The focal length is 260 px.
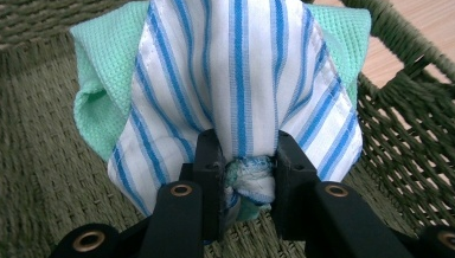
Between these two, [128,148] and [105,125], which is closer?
[128,148]

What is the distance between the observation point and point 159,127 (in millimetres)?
111

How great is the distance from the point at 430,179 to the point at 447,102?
0.063 m

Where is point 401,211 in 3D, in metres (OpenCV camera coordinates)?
(0.143, 0.068, 0.213)

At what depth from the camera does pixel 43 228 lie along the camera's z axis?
0.189 metres

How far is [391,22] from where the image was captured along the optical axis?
0.145 metres

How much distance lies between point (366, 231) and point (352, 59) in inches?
3.68

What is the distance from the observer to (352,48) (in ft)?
0.421

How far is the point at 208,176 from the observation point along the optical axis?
0.077 meters

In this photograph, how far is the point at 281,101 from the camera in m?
0.095

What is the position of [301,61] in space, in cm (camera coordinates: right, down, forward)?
(2.7, -2.5, 9.7)

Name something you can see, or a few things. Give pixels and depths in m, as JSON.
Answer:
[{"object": "bunched cloths", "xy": [236, 81], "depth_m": 0.087}]

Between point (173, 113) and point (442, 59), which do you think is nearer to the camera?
point (173, 113)

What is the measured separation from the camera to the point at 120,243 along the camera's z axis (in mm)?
59

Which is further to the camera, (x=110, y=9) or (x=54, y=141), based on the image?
(x=110, y=9)

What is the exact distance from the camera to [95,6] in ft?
0.884

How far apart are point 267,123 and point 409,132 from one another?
13.3 cm

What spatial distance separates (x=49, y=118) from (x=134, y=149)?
0.181 m
